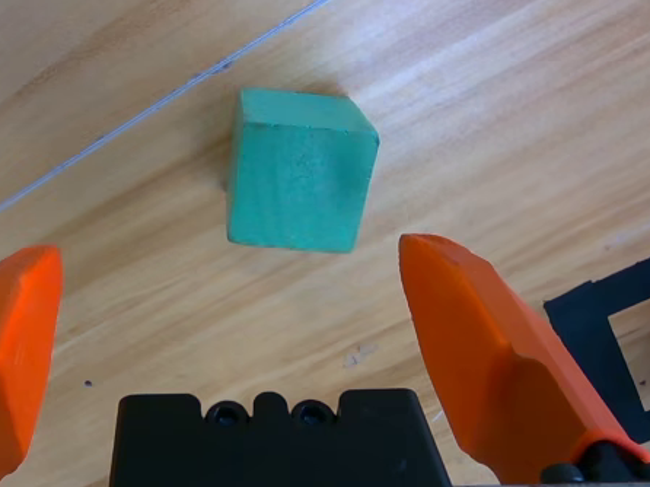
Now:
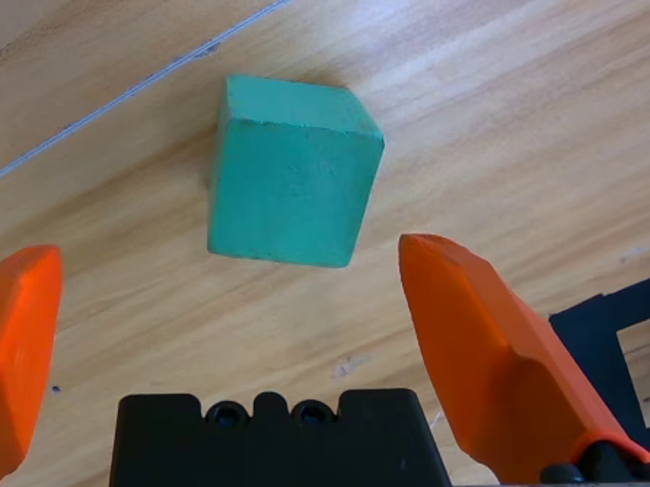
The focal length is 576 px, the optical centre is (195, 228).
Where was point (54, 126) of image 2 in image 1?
[88, 137]
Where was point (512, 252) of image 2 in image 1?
[504, 243]
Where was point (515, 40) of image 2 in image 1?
[493, 50]
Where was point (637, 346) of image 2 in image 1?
[629, 329]
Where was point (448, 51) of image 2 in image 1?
[434, 62]
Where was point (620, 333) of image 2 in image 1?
[611, 318]
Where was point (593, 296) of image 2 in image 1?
[583, 283]
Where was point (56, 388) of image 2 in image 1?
[88, 382]
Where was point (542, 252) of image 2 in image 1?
[533, 242]
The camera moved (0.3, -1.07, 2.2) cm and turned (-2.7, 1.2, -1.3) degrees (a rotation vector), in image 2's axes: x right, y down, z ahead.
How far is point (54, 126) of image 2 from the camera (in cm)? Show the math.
Same point in image 1: (88, 137)
Lens distortion: small
Without the rotation = (88, 137) rotated by (2.7, -1.2, 1.3) degrees = (77, 106)
Shift in x = 77 − 54 = 23 px
Pixels from centre = 77 − 195 = -118 px
Depth = (focal length × move right − pixels from centre × move ahead) ÷ shift = (576 × 0.3 − (-118) × 2.2) ÷ 23 = (172.8 − (-259.6)) ÷ 23 = 432.4 ÷ 23 = 18.8 cm
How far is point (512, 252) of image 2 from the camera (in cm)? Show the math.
Same point in image 1: (504, 243)
Lens distortion: small
Without the rotation = (504, 243) rotated by (2.7, -1.2, 1.3) degrees = (488, 223)
Shift in y = 223 − 252 = -29 px
Pixels from centre = 223 − 228 = -5 px
Depth = (focal length × move down − pixels from centre × move ahead) ÷ shift = (576 × (-1.07) − (-5) × 2.2) ÷ (-29) = (-616.32 − (-11)) ÷ (-29) = -605.32 ÷ (-29) = 20.9 cm
